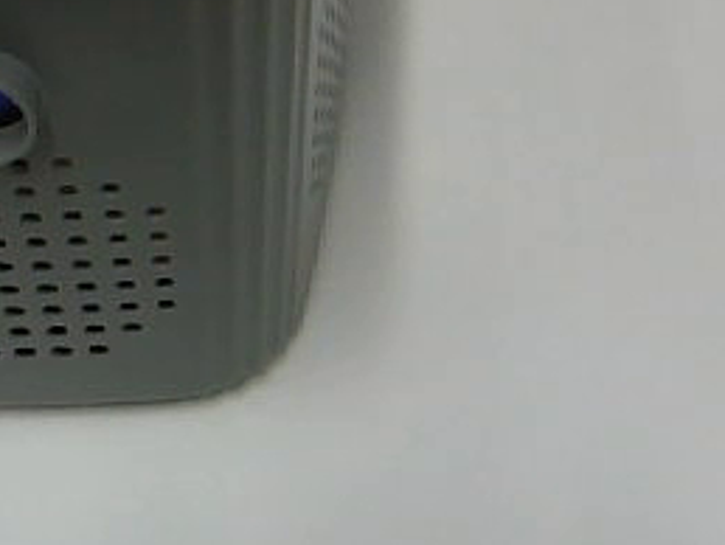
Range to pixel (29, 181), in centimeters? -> 33.0
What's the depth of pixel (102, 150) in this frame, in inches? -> 12.8
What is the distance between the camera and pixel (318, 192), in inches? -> 17.1
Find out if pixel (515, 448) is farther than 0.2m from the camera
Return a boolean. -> True
